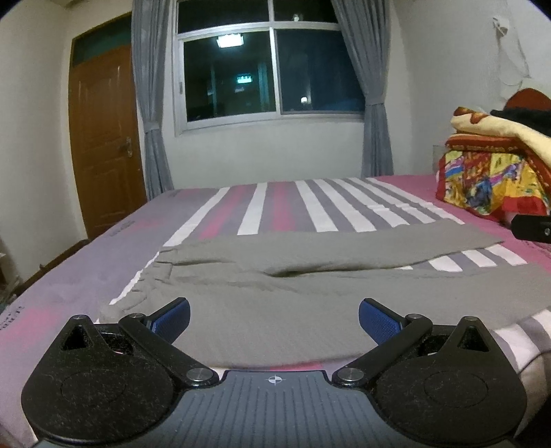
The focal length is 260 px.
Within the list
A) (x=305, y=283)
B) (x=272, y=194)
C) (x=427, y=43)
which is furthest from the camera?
(x=427, y=43)

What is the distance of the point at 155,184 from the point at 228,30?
58.38 inches

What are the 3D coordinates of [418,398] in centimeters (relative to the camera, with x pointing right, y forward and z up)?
(3.3, 4.5, -3.8)

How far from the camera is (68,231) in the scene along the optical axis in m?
1.894

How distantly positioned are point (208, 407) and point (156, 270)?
1.527 ft

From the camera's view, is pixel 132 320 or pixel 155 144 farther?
pixel 155 144

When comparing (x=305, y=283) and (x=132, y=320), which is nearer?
(x=132, y=320)

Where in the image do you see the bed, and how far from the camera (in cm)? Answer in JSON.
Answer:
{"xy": [276, 207], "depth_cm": 86.9}

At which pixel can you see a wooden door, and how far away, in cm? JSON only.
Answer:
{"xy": [103, 138], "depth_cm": 176.9}

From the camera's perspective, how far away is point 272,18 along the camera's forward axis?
63.58 inches

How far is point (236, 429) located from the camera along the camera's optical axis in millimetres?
42

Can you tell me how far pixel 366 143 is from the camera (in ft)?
6.363

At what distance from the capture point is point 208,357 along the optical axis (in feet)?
0.835

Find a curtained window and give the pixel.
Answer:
(269, 65)

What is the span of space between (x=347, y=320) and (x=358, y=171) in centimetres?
196.4

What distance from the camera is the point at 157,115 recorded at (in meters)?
1.735

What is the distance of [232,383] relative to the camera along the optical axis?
0.057 m

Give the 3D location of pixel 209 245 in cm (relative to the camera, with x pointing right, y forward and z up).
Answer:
(-15.7, 58.0, -1.5)

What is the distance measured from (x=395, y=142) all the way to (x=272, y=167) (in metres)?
1.116

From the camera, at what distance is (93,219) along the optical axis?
2.012 metres
